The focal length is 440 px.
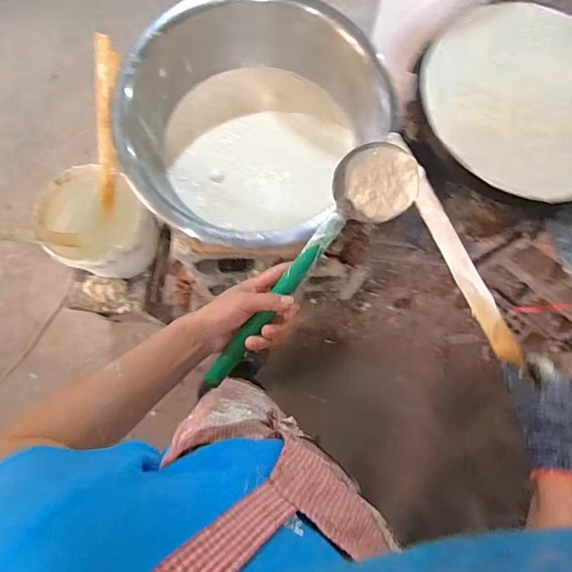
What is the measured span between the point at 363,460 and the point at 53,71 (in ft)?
6.040

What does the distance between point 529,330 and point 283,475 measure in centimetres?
137.5

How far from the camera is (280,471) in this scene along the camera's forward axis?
1.087 ft

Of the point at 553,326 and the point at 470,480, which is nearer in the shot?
the point at 470,480

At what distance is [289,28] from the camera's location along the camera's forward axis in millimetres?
800

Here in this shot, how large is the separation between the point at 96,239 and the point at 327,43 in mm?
685

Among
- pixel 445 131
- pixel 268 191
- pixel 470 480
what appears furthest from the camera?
pixel 470 480

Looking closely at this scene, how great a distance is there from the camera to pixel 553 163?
2.415 ft

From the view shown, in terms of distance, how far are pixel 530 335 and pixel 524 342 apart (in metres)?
0.039

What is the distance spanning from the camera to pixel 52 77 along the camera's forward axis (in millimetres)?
1709

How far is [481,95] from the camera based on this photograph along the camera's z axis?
0.737 metres

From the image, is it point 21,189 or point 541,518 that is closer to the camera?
point 541,518

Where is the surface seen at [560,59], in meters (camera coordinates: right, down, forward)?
(0.489, -0.403, 0.749)

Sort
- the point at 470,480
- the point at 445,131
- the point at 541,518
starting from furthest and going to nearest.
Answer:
the point at 470,480 → the point at 445,131 → the point at 541,518

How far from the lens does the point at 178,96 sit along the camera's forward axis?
0.929 metres

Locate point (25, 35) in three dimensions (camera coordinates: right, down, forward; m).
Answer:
(-1.052, -1.017, 1.780)

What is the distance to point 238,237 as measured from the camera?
0.757m

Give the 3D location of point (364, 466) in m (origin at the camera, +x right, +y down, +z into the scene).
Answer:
(0.253, 0.577, 1.415)

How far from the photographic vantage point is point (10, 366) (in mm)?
1547

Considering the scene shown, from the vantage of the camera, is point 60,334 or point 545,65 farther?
point 60,334

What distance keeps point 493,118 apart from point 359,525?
687 mm

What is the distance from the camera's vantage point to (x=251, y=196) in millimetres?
905

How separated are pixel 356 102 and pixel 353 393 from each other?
3.135 ft
